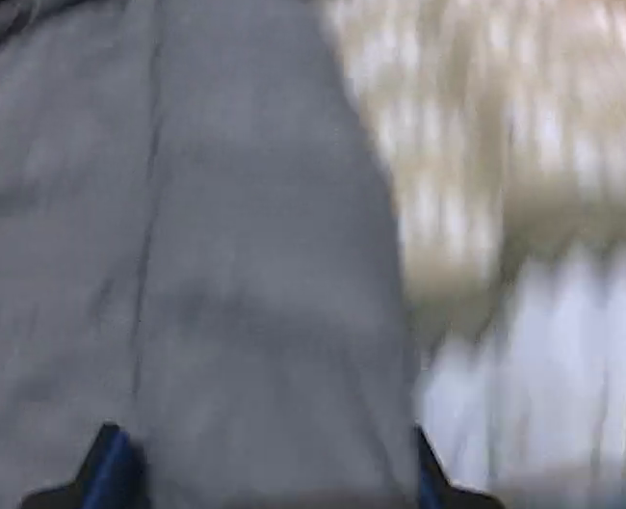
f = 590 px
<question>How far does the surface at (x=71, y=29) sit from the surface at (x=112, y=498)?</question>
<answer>They're about 17.0 cm apart.</answer>
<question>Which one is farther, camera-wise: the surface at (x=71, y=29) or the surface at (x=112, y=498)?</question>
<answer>It would be the surface at (x=71, y=29).</answer>
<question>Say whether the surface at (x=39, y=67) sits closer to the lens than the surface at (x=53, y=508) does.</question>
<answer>No.</answer>
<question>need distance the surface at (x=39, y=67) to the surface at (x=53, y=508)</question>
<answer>Best guess: 16.0 cm.</answer>
